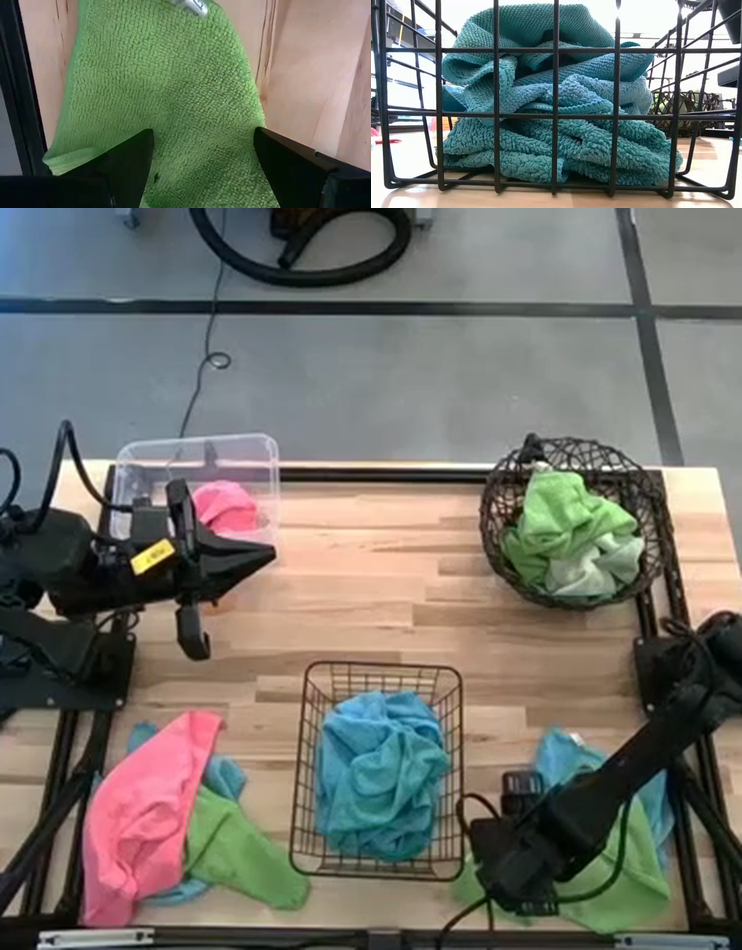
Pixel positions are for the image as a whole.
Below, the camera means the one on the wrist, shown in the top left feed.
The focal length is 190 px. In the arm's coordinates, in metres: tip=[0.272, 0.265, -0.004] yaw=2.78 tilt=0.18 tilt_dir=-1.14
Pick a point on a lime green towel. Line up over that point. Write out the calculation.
Lime green towel: pixel (168, 87)
Where the gripper would land: (207, 135)
Error right in the picture ≈ -0.022 m
Error up in the picture ≈ 0.029 m
Picture right, in the arm's axes = (cos(yaw), sin(yaw)) = (cos(2.78), sin(2.78)) = (-0.935, 0.354)
Picture up, in the arm's axes = (-sin(yaw), cos(yaw)) = (-0.354, -0.935)
Move = error right × picture right + error up × picture up = -0.022 × (-0.935, 0.354) + 0.029 × (-0.354, -0.935) = (0.010, -0.035) m
Goal = tip + move = (0.272, 0.265) + (0.010, -0.035) = (0.282, 0.230) m
Length of the move = √(0.010² + (-0.035)²) = 0.036 m
Already lined up (within 0.02 m)? 0.036 ≥ 0.02, so no
